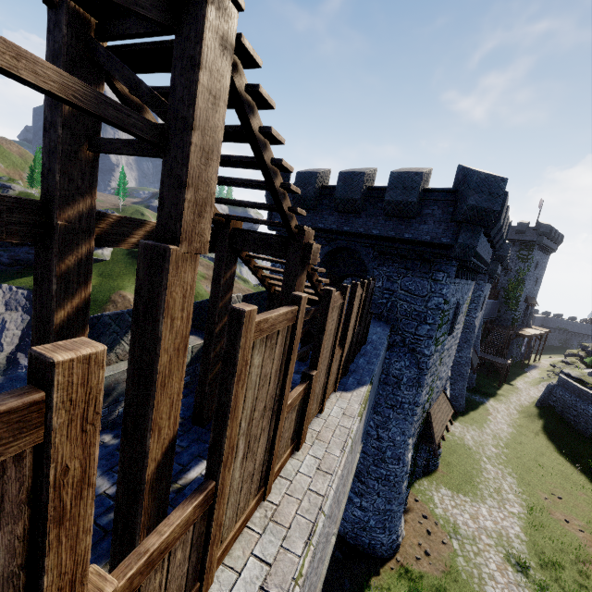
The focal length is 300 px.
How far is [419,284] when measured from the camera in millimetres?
12922

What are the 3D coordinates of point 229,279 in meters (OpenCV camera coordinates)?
(-1.20, -0.29, 5.38)

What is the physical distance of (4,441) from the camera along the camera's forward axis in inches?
30.7

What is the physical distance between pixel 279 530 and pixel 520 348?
209 ft

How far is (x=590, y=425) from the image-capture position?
26188 millimetres

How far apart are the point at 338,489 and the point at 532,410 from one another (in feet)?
125

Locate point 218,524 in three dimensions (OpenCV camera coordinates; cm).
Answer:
(-56, 166, 215)

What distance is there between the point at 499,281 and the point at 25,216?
60799mm

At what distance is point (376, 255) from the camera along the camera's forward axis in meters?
14.0

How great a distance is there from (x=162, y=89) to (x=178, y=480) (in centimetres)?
505

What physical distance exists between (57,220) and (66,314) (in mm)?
905

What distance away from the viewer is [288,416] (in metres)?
3.38

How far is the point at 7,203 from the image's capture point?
2424 mm

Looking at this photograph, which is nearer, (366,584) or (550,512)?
(366,584)

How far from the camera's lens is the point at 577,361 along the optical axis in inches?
1845

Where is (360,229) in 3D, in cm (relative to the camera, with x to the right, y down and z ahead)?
(303, -312, 1397)

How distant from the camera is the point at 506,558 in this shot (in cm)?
1454

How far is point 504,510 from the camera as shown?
17859 mm

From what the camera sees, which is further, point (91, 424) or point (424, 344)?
point (424, 344)

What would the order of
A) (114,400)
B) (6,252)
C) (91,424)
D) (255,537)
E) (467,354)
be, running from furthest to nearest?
(6,252), (467,354), (114,400), (255,537), (91,424)

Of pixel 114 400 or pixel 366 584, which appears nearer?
pixel 114 400

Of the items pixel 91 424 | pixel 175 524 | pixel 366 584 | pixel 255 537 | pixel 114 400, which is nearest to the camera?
pixel 91 424

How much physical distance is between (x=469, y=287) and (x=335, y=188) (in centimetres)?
1045
